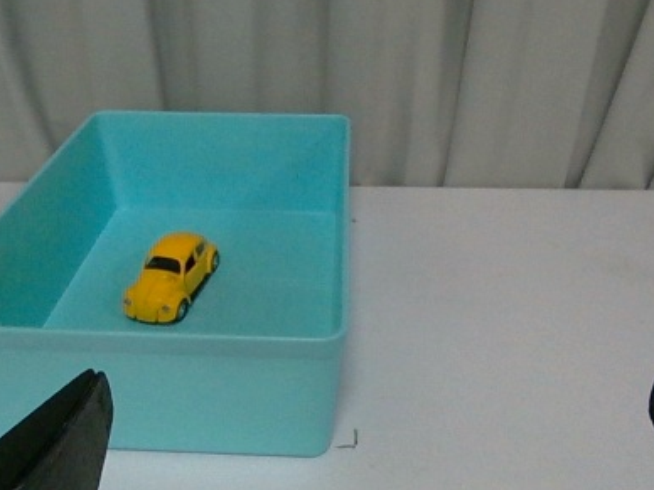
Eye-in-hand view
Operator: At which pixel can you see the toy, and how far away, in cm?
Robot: 172,280, 50.1 centimeters
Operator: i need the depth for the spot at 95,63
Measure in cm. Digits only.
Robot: 60.1
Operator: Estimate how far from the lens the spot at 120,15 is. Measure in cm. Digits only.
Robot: 57.7
